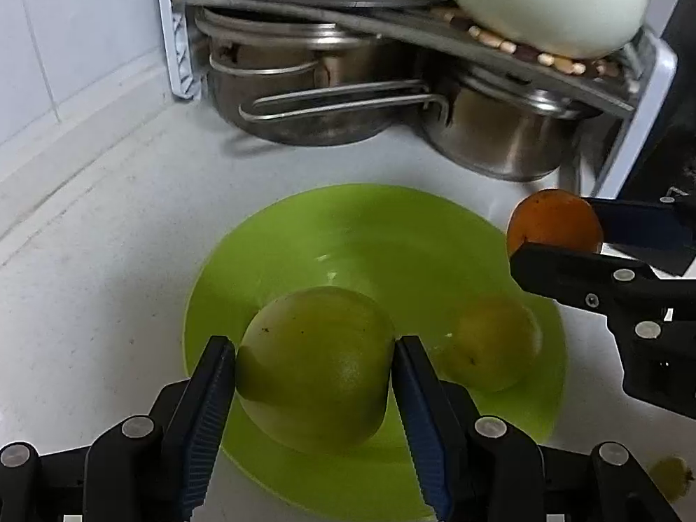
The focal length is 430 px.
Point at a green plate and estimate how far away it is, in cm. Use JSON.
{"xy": [409, 249], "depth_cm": 28.7}
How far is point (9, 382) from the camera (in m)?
0.21
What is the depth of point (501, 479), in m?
0.06
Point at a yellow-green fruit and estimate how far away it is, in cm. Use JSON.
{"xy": [316, 353], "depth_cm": 10.3}
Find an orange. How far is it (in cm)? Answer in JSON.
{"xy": [557, 217], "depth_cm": 13.8}
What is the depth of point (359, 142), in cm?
38.3
